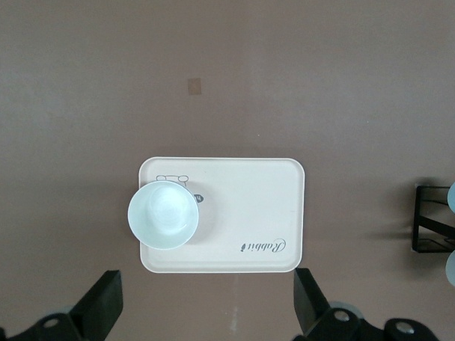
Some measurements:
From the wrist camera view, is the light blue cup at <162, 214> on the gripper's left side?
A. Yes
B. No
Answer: A
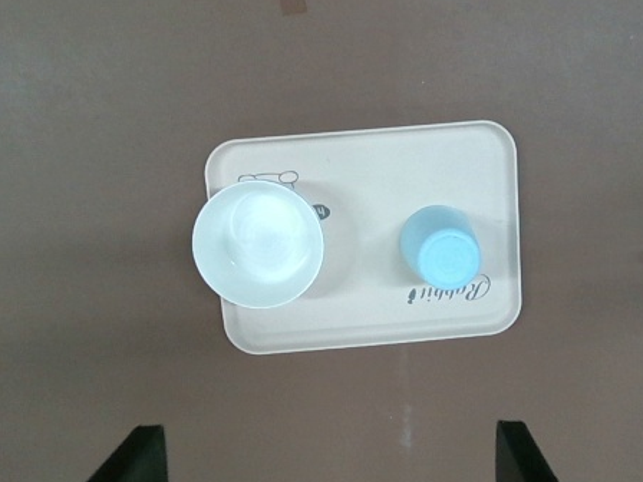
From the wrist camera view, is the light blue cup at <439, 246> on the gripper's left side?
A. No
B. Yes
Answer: A
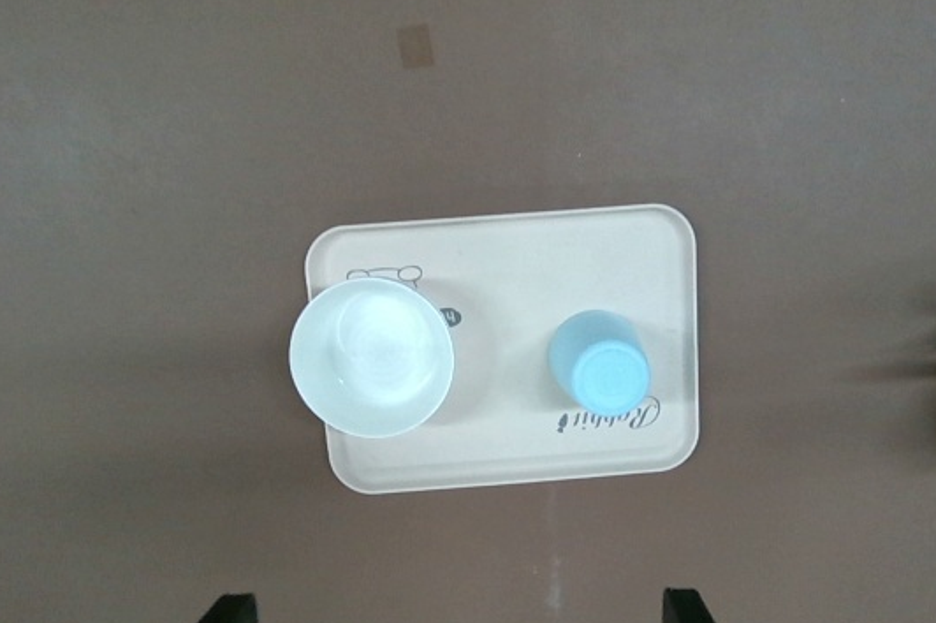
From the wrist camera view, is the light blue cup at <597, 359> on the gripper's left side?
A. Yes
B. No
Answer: B
